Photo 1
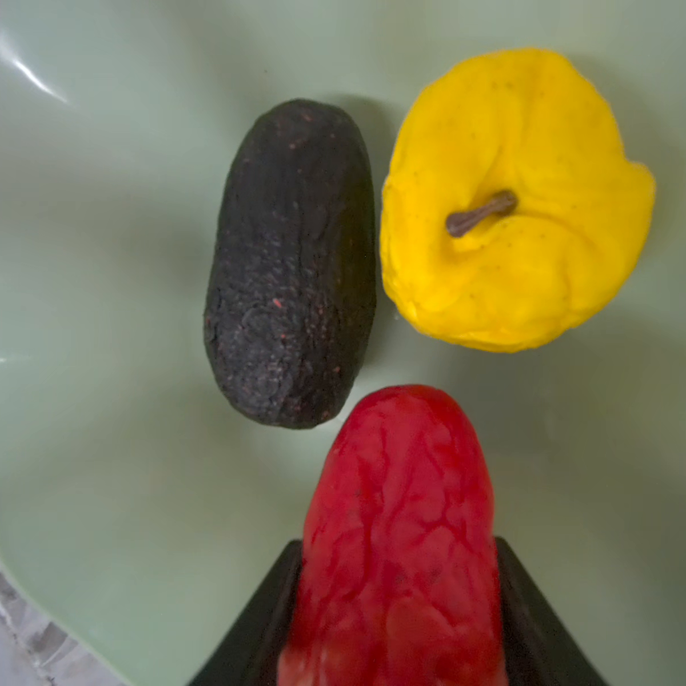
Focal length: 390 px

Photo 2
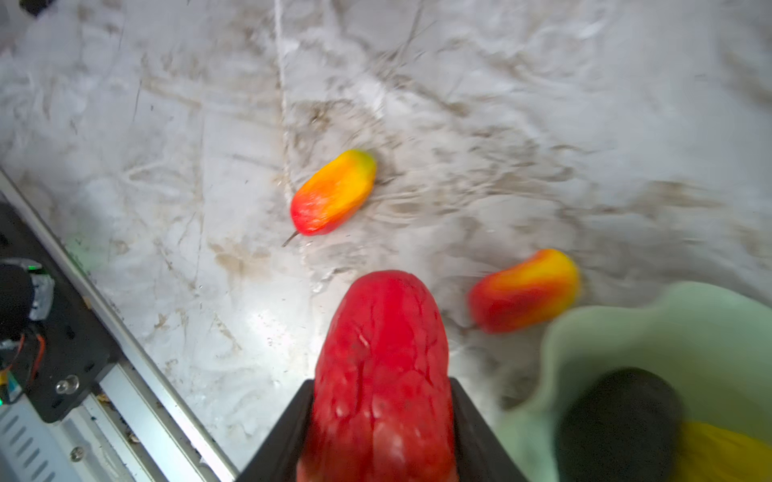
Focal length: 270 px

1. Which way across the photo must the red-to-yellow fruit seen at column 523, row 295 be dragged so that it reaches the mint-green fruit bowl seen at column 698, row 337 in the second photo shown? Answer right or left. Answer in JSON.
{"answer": "right"}
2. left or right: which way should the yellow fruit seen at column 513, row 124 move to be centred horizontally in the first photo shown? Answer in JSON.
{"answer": "left"}
